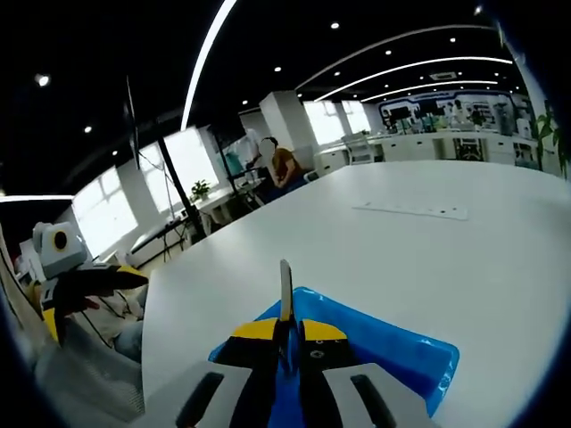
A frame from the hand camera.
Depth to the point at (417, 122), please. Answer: 343.5 centimetres
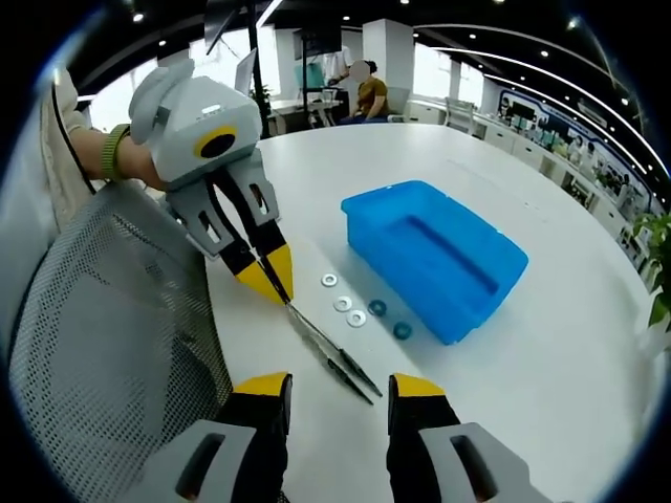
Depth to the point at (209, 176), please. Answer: 13.8 centimetres
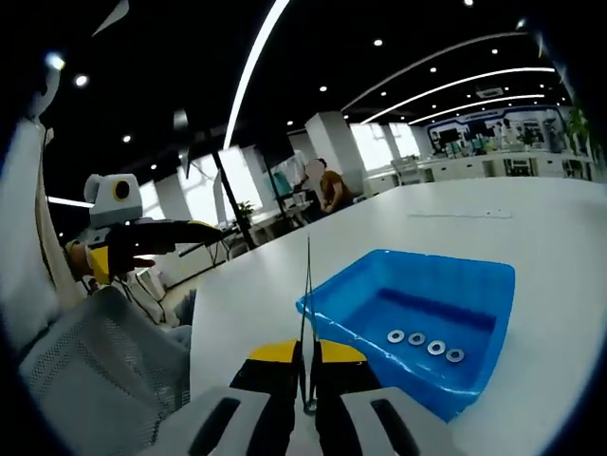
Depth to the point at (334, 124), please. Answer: 369.9 centimetres
